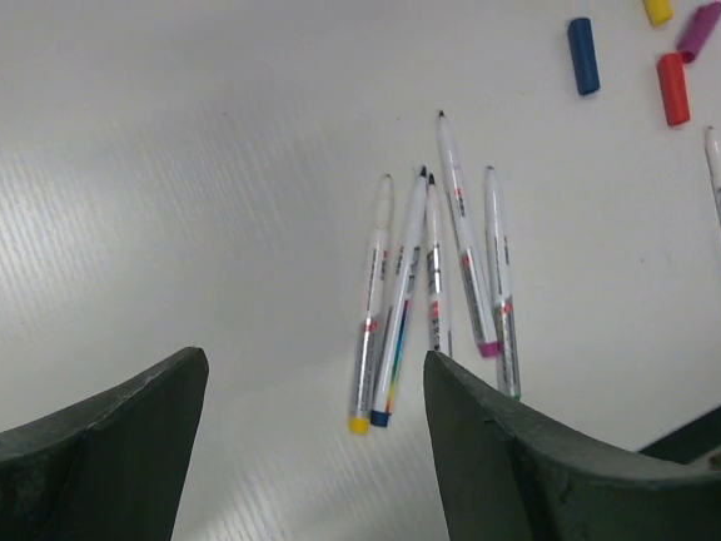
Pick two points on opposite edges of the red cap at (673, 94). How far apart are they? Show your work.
Actual size ≈ 4.2 cm
Edges: (668, 54), (678, 124)
Size in pixels = √((678 - 668)² + (124 - 54)²) = 71 px
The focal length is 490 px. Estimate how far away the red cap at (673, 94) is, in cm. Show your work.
Depth = focal length · actual size / size in pixels = 490 · 4.2 / 71 = 29.0 cm
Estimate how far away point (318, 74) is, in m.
0.248
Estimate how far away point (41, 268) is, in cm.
21.3
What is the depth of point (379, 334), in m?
0.246
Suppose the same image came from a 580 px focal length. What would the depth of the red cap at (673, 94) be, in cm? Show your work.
Depth = focal length · actual size / size in pixels = 580 · 4.2 / 71 = 34.3 cm
